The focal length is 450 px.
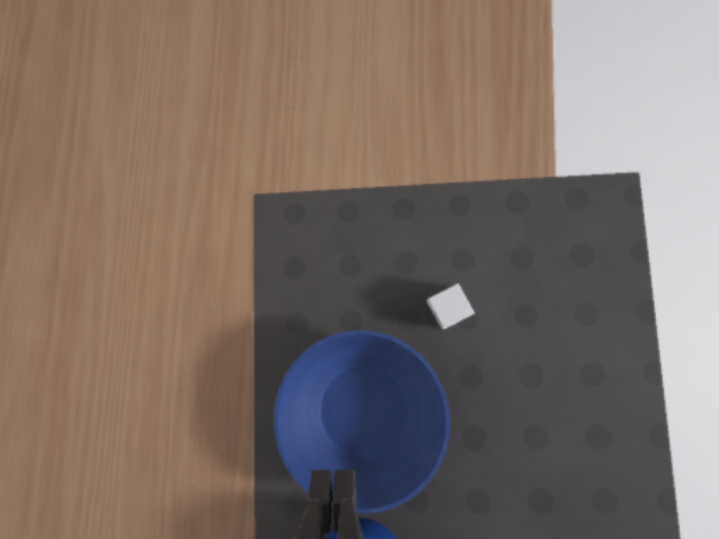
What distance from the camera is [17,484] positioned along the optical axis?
38.3 cm

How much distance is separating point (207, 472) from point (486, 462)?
8.98 inches

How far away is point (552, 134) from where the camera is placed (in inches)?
14.88

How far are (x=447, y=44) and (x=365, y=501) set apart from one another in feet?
1.260

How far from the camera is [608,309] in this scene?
35.7 cm

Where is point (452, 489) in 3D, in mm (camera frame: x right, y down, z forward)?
(74, 173, 351)

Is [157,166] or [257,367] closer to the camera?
[257,367]

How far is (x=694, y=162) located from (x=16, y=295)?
4.522 feet

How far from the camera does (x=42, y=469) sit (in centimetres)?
38.3

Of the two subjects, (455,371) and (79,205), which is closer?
(455,371)

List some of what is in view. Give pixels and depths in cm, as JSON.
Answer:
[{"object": "block", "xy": [450, 306], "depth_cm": 34.3}, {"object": "bowl", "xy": [364, 417], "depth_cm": 36.0}]

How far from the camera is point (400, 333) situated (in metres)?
0.369

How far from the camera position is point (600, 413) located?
13.71 inches

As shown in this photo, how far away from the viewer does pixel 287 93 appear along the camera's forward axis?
40.4 cm

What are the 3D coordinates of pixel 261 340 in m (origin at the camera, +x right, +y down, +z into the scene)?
(-0.083, 0.060, 0.379)

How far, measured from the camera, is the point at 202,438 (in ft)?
1.227

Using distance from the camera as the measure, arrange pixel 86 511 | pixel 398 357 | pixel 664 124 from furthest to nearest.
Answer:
1. pixel 664 124
2. pixel 86 511
3. pixel 398 357

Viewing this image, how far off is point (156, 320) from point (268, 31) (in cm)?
28.2
